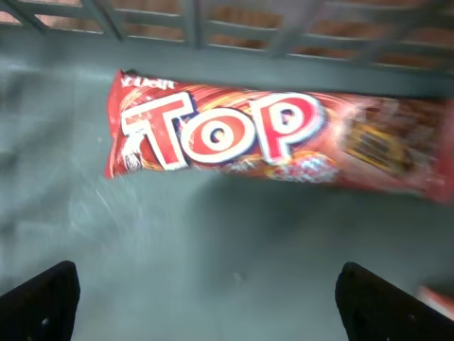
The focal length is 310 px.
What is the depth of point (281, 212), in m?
0.16
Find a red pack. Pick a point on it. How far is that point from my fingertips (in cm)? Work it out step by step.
Where the fingertips would meet: at (202, 279), depth ~ 9.5 cm
Red pack: at (370, 142), depth ~ 14.3 cm
Ahead = object depth - fingertip depth = 14.3 - 9.5 = 4.8 cm
Right of the fingertips ~ 7.8 cm
Down from the fingertips ~ -4.7 cm
Distance = sqrt(ahead**2 + right**2 + down**2) = sqrt(4.8**2 + 7.8**2 + (-4.7)**2) = 10.3 cm
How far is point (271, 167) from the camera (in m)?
0.14
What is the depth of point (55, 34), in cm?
15.5
